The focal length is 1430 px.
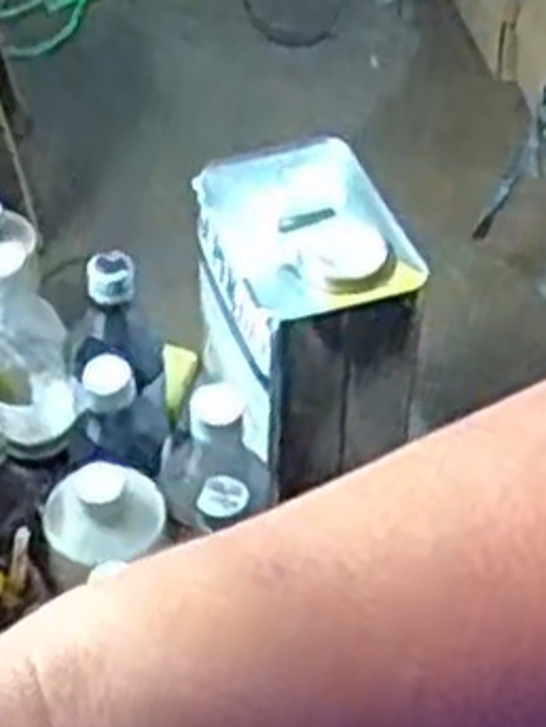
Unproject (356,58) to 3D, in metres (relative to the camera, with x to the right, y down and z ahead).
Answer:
(0.082, -0.300, 1.397)

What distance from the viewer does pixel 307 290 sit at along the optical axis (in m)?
0.86

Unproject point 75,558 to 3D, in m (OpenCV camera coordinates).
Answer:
(-0.118, 0.116, 0.852)

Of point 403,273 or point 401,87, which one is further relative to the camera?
point 401,87

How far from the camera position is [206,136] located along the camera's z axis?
1.32m

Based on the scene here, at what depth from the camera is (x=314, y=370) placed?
937 mm

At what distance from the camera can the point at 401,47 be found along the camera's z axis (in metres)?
1.41

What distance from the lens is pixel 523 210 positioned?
118.6 centimetres

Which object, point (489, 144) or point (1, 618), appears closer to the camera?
point (1, 618)

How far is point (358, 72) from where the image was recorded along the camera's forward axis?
54.68 inches

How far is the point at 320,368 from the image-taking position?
3.072 feet

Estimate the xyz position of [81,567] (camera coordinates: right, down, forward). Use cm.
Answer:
(-11.4, 12.1, 84.8)

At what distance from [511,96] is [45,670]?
124.7 cm

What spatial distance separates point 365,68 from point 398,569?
1.18 metres

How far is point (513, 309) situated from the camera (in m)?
1.17

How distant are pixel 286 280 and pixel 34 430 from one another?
260 mm

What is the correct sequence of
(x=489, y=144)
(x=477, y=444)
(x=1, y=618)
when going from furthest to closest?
(x=489, y=144)
(x=1, y=618)
(x=477, y=444)

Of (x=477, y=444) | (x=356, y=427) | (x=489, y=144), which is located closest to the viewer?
(x=477, y=444)

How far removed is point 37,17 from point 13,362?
0.56m

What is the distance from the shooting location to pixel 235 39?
139.3 centimetres

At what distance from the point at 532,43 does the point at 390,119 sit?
15.0cm

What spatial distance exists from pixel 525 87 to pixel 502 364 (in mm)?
385
